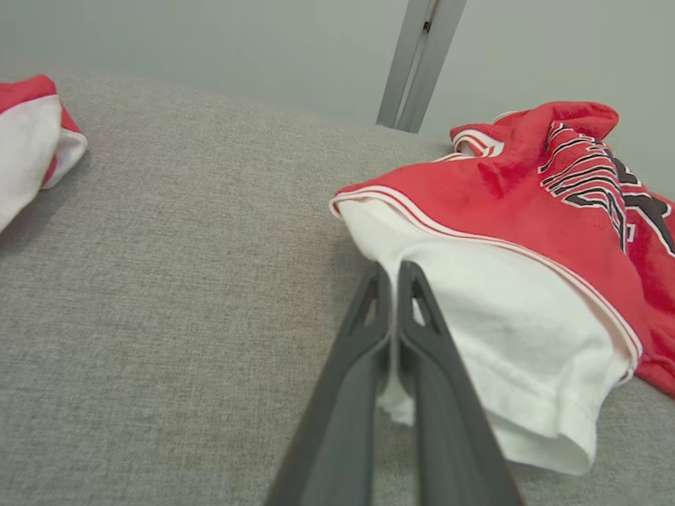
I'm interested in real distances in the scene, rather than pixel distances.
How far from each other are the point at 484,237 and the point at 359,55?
0.543 m

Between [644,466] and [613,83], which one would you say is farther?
[613,83]

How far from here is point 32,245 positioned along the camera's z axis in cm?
19.3

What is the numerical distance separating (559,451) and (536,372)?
0.095ft

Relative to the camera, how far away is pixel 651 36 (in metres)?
0.589

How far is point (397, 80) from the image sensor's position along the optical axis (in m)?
0.651

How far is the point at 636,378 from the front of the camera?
0.202 meters

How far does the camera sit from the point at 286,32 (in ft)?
1.984

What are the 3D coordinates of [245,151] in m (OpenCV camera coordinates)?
(-0.063, -0.071, 0.288)

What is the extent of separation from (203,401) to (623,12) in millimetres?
769

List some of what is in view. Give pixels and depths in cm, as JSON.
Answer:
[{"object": "white sleeve", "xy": [513, 348], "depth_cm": 14.2}]

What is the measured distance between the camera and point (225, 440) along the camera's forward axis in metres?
0.149

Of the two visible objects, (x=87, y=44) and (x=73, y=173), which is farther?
(x=87, y=44)

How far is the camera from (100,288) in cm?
18.4

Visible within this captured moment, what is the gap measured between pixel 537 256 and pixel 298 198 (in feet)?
0.478

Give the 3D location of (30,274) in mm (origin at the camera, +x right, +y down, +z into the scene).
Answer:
(-129, 9, 182)

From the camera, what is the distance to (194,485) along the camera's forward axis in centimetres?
13.8
